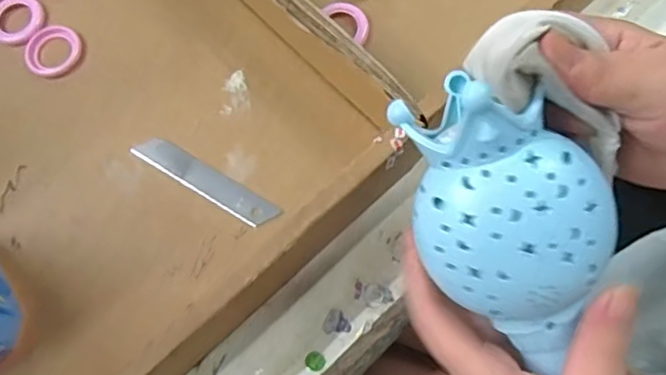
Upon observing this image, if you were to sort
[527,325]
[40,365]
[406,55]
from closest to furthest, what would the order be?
[527,325] → [40,365] → [406,55]

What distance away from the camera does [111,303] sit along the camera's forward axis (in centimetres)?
36.4

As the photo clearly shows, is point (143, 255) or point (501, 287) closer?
point (501, 287)

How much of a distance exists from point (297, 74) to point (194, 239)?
0.396 ft

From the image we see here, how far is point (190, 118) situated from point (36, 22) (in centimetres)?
13.5

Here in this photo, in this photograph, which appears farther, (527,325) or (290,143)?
(290,143)

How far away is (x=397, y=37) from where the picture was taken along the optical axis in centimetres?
39.7

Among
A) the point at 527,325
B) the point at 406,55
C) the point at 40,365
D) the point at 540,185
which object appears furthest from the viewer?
the point at 406,55

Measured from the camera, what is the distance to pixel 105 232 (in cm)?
37.9

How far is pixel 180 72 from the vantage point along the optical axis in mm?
408

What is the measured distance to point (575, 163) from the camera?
23.8 cm

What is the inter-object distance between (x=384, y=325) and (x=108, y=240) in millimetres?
173

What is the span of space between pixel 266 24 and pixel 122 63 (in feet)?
0.324

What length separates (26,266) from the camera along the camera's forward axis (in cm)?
37.3

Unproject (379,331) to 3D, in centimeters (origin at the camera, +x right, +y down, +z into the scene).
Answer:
(2.6, 8.1, 35.0)

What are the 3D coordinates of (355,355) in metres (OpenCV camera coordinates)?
(0.012, 0.093, 0.347)

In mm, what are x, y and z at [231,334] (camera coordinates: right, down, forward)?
(-58, 84, 355)

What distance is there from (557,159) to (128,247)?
25.5 cm

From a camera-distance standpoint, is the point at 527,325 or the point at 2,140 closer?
the point at 527,325

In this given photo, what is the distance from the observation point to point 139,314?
358mm

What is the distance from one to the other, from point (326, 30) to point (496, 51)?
0.127m

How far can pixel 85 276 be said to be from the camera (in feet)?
1.216

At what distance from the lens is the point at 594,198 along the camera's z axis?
0.235 metres
